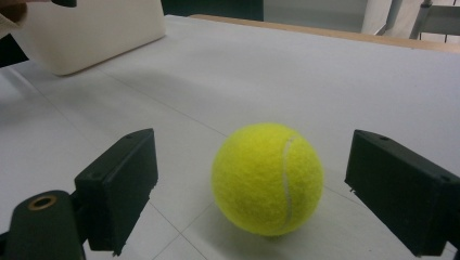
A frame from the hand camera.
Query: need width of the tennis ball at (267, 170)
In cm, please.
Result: 6.2 cm
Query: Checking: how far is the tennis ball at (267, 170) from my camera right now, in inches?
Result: 4.6 in
